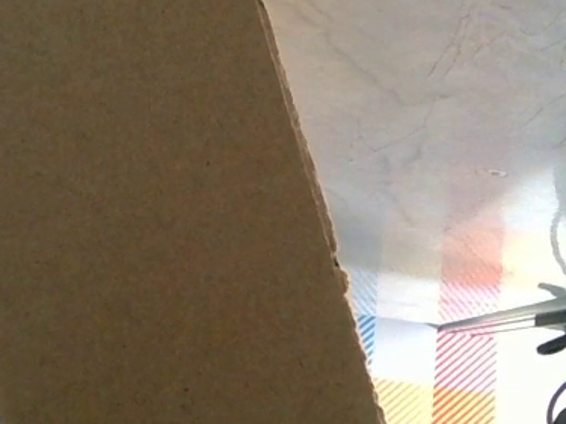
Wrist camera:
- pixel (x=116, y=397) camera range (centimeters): 6
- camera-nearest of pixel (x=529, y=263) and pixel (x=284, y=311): pixel (x=284, y=311)
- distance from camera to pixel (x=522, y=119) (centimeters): 21
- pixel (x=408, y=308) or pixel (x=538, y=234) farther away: pixel (x=408, y=308)
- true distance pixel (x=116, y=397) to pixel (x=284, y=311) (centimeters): 2
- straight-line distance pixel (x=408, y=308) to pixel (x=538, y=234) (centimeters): 33
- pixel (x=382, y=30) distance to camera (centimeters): 17
